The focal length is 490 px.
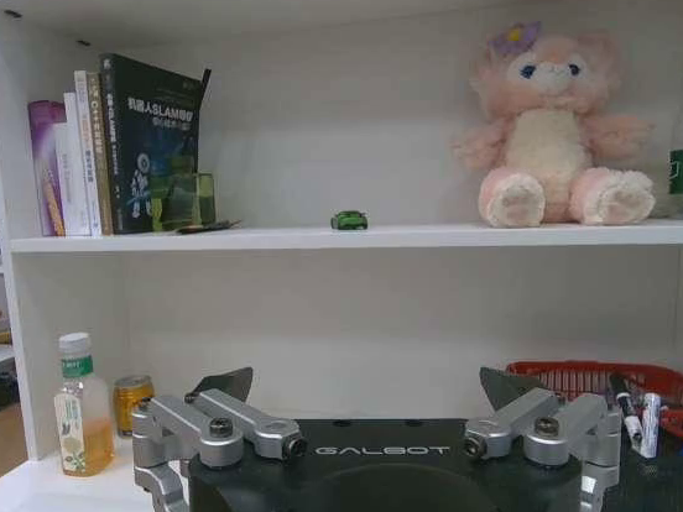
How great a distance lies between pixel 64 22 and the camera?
745 mm

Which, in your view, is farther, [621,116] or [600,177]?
[621,116]

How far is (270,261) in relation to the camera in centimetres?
85.9

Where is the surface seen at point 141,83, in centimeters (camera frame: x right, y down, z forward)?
(-30.0, -25.9, 73.3)

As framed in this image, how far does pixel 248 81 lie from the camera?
0.83m

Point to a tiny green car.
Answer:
[348, 219]

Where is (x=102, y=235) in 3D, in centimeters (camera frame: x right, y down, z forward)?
(-35.5, -3.0, 72.1)

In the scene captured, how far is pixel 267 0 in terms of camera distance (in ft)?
2.24

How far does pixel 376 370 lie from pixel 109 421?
429 millimetres

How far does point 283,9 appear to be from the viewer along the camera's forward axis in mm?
714

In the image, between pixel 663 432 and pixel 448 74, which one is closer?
pixel 663 432

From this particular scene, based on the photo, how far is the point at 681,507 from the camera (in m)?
0.51

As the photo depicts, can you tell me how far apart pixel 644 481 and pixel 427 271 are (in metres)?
0.41

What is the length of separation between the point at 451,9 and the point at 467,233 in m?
0.39

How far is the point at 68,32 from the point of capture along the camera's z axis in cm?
78.7

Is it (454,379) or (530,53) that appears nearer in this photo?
(530,53)

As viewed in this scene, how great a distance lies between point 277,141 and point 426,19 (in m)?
0.30

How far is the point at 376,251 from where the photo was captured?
0.81m
